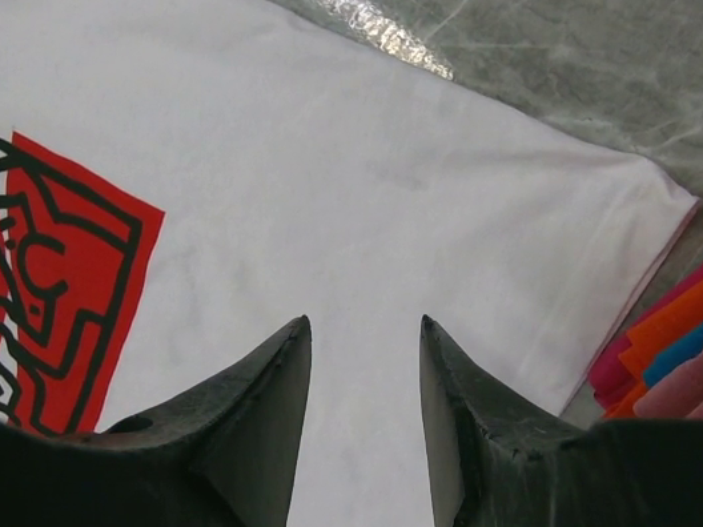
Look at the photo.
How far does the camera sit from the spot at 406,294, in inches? 9.6 in
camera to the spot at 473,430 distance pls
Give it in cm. 7.2 cm
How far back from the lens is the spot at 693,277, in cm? 19.7 cm
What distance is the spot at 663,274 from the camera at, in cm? 20.8 cm
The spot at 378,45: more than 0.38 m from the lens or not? no
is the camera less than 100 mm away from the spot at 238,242 no
